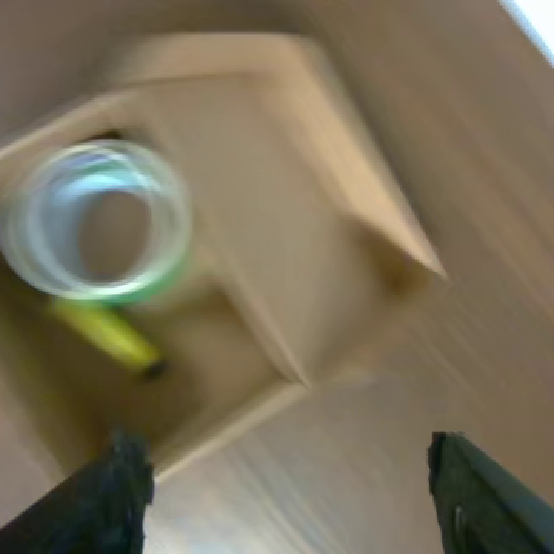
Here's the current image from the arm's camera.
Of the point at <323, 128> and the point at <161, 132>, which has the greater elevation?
point at <161, 132>

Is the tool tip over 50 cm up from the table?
No.

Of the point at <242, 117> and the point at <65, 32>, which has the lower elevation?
point at <65, 32>

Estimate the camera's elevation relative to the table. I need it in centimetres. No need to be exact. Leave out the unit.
38

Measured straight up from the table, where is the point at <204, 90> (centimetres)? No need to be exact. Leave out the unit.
5

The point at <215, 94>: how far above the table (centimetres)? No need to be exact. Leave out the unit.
4

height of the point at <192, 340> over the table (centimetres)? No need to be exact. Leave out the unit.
0

